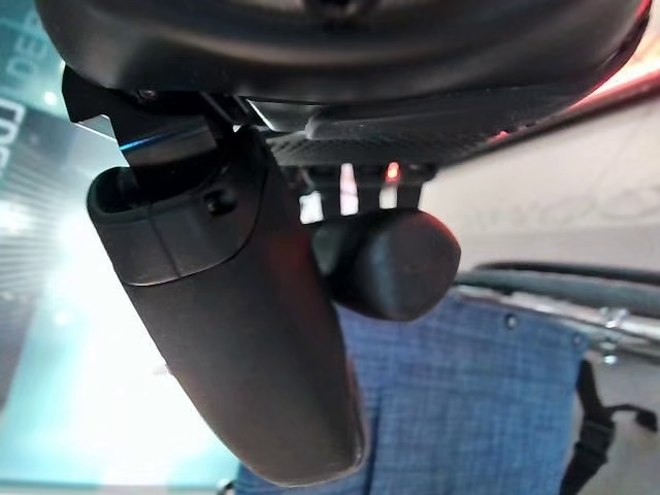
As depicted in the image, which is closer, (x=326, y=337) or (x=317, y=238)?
(x=326, y=337)

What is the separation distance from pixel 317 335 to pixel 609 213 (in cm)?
82.1

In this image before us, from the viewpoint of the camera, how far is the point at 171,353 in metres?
0.063

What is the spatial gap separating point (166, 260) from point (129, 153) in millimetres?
19

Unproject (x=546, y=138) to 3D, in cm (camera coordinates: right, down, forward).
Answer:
(56.6, -31.1, 80.6)

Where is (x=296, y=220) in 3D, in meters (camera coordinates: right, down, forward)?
(-0.007, -0.008, 0.066)

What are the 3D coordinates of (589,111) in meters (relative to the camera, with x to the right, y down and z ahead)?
(0.612, -0.344, 0.722)

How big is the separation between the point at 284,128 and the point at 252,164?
0.011 metres

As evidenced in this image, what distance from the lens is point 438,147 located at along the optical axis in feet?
0.231

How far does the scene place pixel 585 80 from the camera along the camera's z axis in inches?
2.03

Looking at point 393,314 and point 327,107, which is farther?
point 393,314

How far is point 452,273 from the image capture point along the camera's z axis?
0.282 feet

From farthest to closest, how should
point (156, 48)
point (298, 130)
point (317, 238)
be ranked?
point (317, 238), point (298, 130), point (156, 48)

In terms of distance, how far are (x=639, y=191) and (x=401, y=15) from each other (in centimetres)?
82.2

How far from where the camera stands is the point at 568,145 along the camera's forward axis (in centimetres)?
74.7

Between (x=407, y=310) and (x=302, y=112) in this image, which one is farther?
(x=407, y=310)

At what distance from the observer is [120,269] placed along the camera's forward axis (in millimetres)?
56

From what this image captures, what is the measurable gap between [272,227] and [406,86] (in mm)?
33

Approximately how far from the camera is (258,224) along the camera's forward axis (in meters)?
0.058

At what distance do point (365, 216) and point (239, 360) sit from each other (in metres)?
0.049

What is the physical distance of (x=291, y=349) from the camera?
65 mm

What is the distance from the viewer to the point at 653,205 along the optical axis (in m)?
0.568

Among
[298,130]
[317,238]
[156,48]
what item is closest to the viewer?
[156,48]
